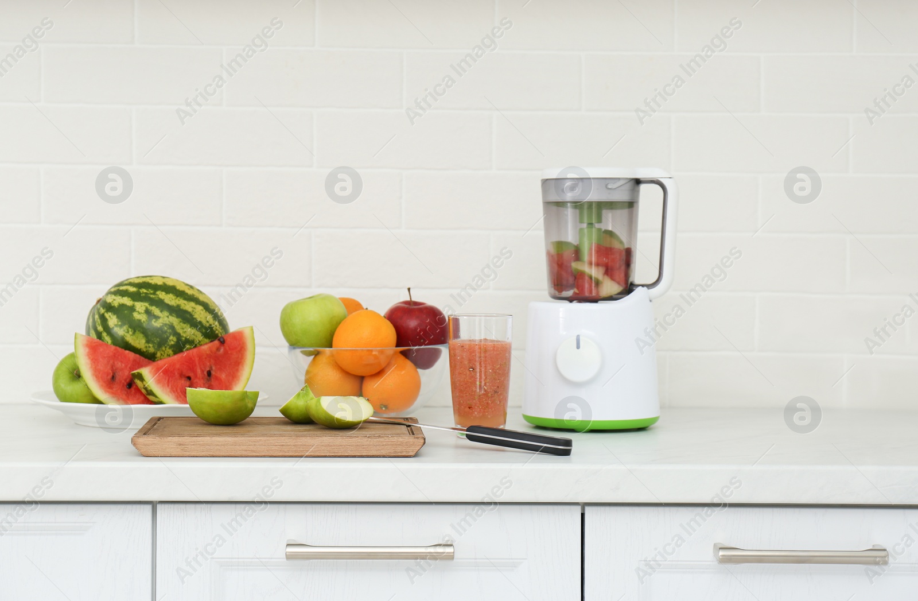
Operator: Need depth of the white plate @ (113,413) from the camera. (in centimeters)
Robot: Around 134 cm.
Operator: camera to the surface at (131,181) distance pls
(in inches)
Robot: The depth is 63 in.
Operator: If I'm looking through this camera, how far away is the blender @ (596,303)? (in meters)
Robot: I'd estimate 1.34 m.
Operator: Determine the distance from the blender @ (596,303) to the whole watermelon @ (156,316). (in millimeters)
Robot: About 554 mm.
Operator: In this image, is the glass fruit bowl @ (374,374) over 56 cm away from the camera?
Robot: yep
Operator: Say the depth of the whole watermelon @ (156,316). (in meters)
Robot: Roughly 1.39 m from the viewpoint.
